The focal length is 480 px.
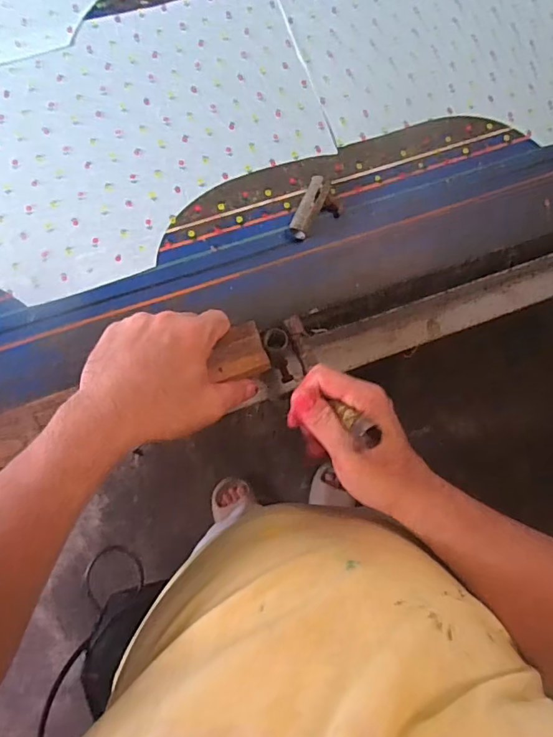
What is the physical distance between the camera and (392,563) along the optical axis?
1.169 feet

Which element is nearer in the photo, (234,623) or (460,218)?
(234,623)

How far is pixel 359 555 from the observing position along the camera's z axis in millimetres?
354

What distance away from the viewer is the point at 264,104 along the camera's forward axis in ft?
1.677

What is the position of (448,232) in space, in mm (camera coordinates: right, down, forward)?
(182, -144, 513)

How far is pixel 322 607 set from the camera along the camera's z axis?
12.33 inches

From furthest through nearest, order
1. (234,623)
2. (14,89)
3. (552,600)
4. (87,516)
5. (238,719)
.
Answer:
(87,516)
(14,89)
(552,600)
(234,623)
(238,719)

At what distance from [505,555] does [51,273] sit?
1.517 feet

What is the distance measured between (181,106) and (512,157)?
0.358m

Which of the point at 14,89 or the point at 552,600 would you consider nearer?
the point at 552,600

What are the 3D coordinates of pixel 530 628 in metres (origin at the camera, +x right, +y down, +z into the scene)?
(0.186, 0.191, 0.355)

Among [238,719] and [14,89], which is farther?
[14,89]

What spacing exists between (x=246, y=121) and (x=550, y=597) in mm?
508

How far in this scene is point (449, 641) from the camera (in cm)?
30.9

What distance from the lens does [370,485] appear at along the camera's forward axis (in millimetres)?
361

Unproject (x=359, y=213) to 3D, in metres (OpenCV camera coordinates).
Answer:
(0.085, -0.159, 0.497)

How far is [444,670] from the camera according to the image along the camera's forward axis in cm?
28.7

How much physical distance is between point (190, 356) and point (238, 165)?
0.239 meters

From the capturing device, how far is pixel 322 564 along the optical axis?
0.344 m

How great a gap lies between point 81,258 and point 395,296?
32.3 centimetres

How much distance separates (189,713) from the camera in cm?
25.2

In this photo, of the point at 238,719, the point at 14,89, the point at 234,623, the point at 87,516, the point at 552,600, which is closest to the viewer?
the point at 238,719

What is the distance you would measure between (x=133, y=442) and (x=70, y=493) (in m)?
0.052
